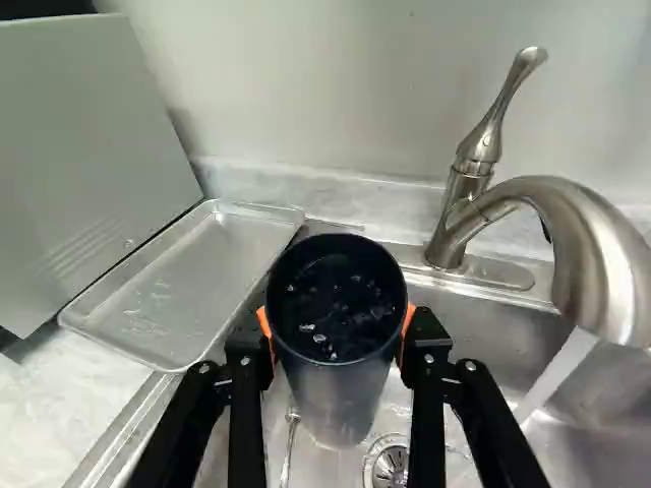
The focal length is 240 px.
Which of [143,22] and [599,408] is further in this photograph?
[143,22]

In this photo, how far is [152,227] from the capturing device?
412mm

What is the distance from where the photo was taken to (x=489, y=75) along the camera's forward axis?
30.3 centimetres

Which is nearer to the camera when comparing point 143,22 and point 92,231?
point 92,231

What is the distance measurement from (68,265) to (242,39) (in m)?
0.400

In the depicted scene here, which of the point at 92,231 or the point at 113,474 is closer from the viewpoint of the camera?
the point at 113,474

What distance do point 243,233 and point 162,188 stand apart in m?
0.152

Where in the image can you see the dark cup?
(331, 381)

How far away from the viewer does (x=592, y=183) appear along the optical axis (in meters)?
0.345

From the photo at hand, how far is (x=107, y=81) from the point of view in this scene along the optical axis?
0.311 m

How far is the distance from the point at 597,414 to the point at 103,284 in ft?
2.410

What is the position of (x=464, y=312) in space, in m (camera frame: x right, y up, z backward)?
(0.195, -0.088, -0.364)

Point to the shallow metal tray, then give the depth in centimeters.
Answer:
[188, 285], 37.9 centimeters

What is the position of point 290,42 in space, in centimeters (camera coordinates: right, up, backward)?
(-6.3, 30.2, -34.1)

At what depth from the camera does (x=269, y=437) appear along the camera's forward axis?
39.2 cm

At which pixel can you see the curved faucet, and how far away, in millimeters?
(599, 254), 125 millimeters

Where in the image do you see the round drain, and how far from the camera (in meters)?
(390, 465), 0.374 meters

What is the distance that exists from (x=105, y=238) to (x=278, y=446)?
412mm

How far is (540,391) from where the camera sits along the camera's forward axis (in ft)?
0.561

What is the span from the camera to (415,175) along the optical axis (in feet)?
1.358

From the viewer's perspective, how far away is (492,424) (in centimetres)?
9.2
